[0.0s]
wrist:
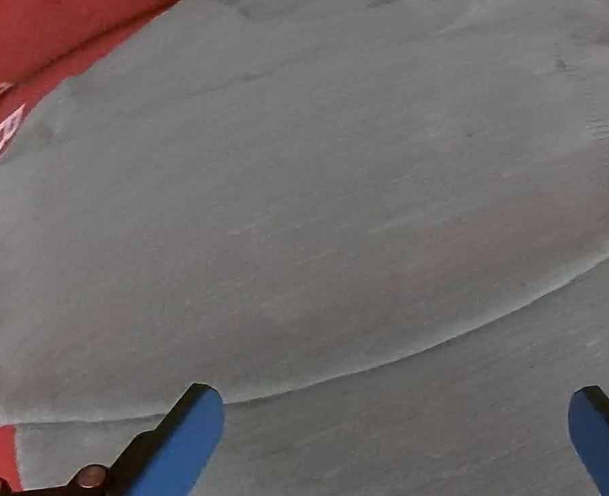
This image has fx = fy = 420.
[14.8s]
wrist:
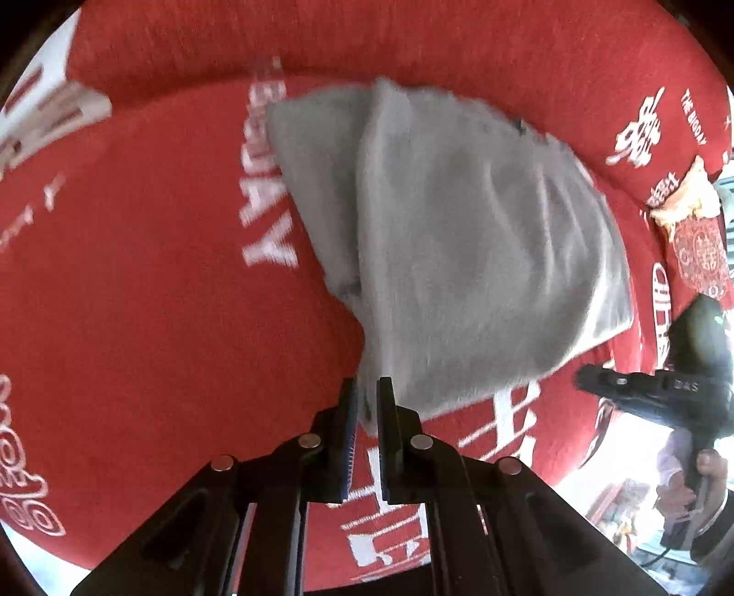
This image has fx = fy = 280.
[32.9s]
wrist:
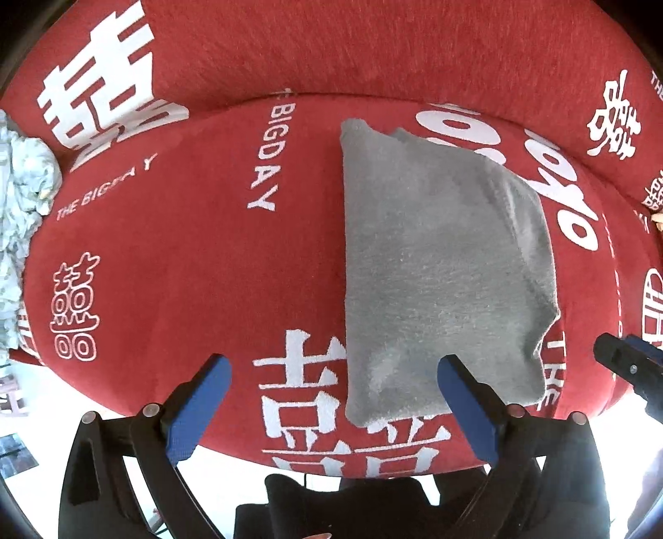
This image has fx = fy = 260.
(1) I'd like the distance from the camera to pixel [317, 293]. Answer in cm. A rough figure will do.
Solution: 25 cm.
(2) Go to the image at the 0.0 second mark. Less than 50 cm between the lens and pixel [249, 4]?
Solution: Yes.
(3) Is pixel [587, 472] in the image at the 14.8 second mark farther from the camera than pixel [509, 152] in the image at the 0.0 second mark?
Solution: Yes.
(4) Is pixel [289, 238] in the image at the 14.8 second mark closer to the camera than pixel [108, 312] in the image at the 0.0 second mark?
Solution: Yes.
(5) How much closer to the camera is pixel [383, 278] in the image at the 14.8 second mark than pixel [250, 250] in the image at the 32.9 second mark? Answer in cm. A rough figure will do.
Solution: 10 cm.
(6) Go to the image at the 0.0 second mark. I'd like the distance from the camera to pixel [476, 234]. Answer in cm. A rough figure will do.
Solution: 18 cm.
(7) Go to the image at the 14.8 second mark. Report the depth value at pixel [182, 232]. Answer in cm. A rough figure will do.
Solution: 16 cm.
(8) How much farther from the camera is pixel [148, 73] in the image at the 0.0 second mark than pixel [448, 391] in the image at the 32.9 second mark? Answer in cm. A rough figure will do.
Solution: 15 cm.
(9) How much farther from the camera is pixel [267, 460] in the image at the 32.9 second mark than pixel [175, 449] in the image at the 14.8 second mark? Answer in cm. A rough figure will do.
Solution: 11 cm.
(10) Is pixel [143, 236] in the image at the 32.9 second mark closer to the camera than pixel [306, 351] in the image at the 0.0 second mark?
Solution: No.
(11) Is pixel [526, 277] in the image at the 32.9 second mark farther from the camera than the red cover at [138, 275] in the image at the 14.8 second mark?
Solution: Yes.
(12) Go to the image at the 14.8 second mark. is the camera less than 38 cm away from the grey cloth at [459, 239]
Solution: Yes.
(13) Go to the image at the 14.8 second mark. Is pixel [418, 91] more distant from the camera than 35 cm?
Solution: No.
